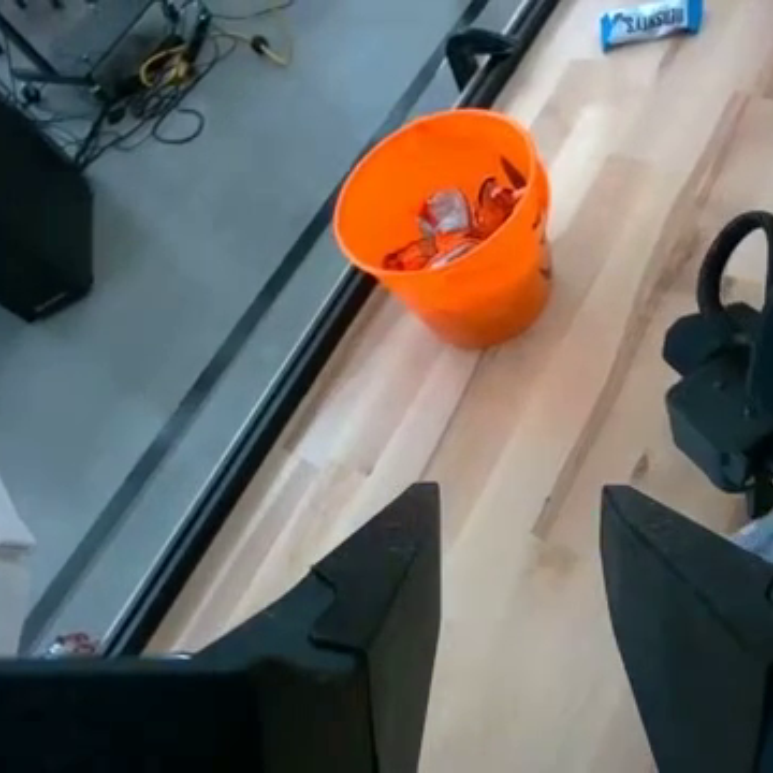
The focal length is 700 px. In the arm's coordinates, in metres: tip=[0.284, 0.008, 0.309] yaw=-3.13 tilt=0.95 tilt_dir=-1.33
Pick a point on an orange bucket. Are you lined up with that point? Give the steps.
Orange bucket: at (443, 226)
Spot straight below the gripper: (667, 734)
Offset right in the picture ≈ -0.101 m
Offset up in the picture ≈ 0.330 m
Picture right, in the arm's axes = (cos(yaw), sin(yaw)) = (cos(-3.13), sin(-3.13)) = (-1.000, -0.012)
Picture up, in the arm's axes = (-sin(yaw), cos(yaw)) = (0.012, -1.000)
Move = offset right · picture right + offset up · picture up = -0.101 · (-1.000, -0.012) + 0.330 · (0.012, -1.000) = (0.105, -0.329) m
Target = tip + move = (0.284, 0.008) + (0.105, -0.329) = (0.389, -0.321) m
Distance to move = √(0.105² + (-0.329)²) = 0.345 m
Lined up (within 0.02 m)? 0.345 ≥ 0.02, so no
